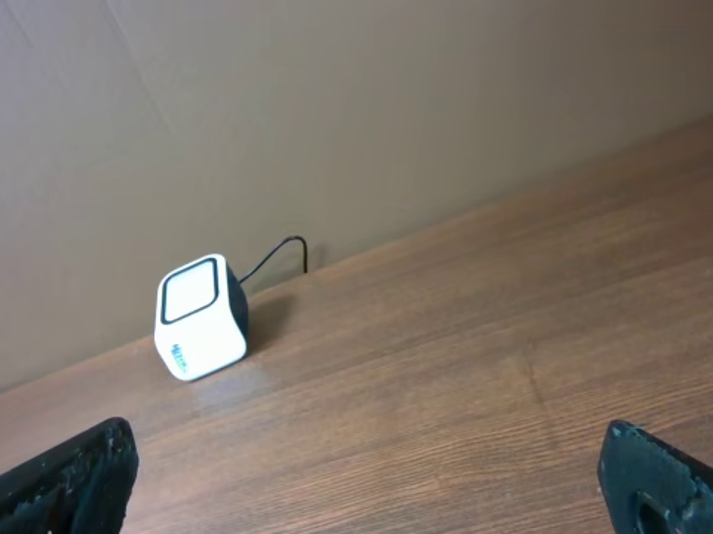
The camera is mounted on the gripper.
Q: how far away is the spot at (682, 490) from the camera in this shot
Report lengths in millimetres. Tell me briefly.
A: The spot at (682, 490) is at a depth of 69 mm.
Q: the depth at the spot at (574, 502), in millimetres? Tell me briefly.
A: The estimated depth of the spot at (574, 502) from the camera is 249 mm.
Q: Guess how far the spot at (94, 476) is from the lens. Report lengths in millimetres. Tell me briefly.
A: Measured from the camera, the spot at (94, 476) is 82 mm away.
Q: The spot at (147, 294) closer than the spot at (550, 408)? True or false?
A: false
